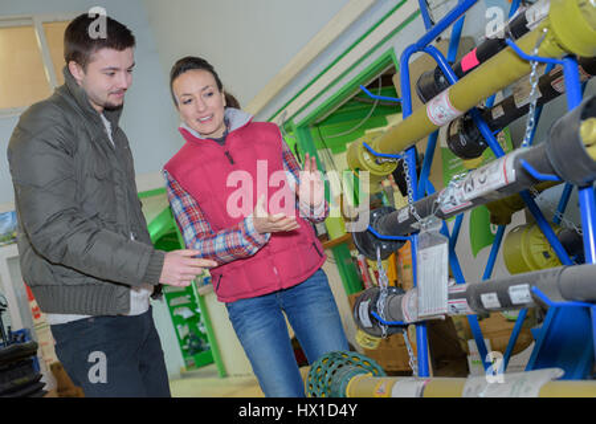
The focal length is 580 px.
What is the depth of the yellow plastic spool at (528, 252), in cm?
154.6
